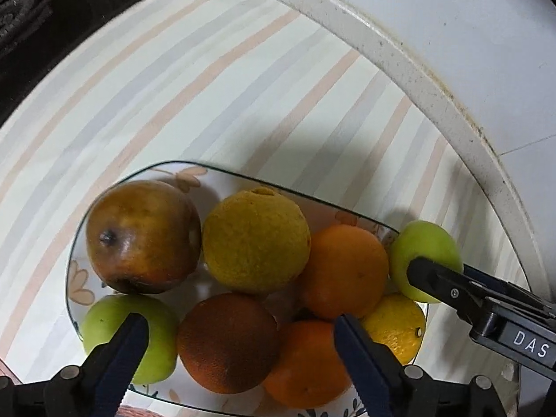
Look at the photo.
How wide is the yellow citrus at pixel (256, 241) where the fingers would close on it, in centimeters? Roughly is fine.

6

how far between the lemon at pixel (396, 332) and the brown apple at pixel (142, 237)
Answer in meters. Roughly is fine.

0.16

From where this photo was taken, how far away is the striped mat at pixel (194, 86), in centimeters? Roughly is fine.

20

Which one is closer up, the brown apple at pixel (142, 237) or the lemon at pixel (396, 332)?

brown apple

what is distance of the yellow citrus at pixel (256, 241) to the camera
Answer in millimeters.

130

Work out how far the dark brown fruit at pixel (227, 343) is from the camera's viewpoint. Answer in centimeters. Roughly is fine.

13

